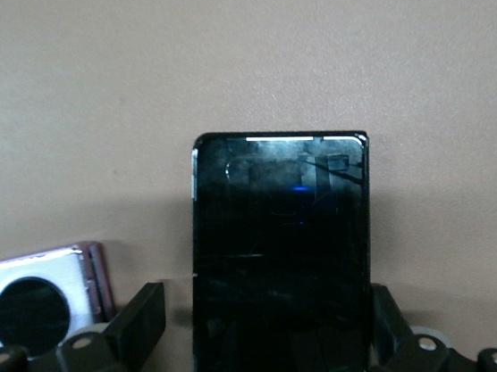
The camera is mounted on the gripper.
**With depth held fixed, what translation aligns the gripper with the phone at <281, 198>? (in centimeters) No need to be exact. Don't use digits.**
One centimetre to the right / five centimetres up

